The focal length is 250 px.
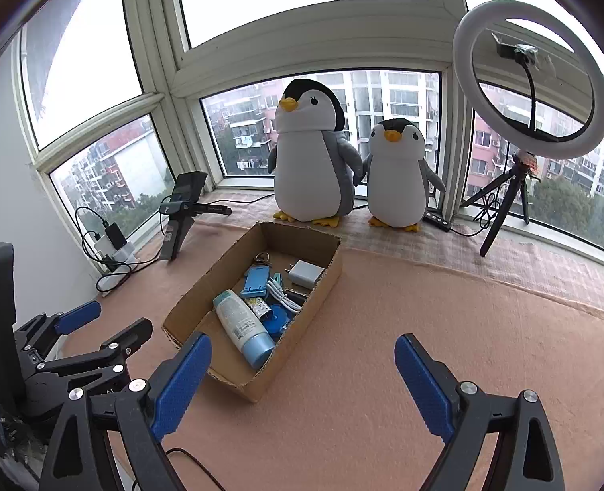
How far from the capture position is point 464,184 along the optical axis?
16.61 inches

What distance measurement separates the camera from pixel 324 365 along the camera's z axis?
284 mm

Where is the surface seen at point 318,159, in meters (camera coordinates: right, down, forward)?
(0.031, -0.163, 0.445)

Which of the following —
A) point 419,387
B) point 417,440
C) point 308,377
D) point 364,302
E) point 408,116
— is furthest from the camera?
point 408,116

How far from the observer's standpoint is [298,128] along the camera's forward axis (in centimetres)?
42.1

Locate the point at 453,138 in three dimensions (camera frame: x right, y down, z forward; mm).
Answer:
(287, -212, 375)

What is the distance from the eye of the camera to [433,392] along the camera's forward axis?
0.065m

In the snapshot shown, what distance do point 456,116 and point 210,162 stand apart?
0.679 meters

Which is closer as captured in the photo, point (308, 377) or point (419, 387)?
point (419, 387)

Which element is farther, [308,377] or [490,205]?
[490,205]

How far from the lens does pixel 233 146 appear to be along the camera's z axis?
684mm

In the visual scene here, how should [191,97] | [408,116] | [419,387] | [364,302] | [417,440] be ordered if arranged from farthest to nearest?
[191,97] > [408,116] > [364,302] > [417,440] > [419,387]

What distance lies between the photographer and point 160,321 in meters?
0.378

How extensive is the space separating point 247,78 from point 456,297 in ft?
2.051

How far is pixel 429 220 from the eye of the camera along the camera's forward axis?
470 millimetres

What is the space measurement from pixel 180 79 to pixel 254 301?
2.038ft

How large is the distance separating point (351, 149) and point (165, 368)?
0.458m

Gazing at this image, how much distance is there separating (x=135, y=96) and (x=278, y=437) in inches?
33.25

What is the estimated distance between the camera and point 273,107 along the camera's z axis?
548 millimetres

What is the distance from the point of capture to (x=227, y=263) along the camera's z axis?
1.289ft

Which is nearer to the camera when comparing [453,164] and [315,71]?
[453,164]

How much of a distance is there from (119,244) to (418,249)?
0.684m

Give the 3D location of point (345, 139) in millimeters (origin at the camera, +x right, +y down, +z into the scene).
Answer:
(85, -212, 453)
